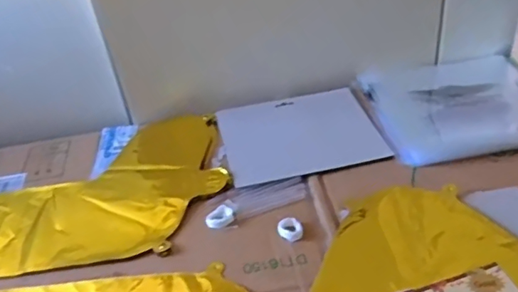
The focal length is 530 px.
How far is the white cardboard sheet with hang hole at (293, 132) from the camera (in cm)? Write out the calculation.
Edge pixels: (219, 153), (372, 124)
Real size ≈ 20.2 cm
Size in the image = √((372 - 219)² + (153 - 124)²) = 156 px
Distance from the camera = focal length × real size / size in the image = 530 × 20.2 / 156 = 68.6 cm
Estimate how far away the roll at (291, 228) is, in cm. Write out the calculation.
Edge pixels: (277, 229), (303, 229)
Real size ≈ 2.7 cm
Size in the image = 303 - 277 = 26 px
Distance from the camera = focal length × real size / size in the image = 530 × 2.7 / 26 = 55.0 cm
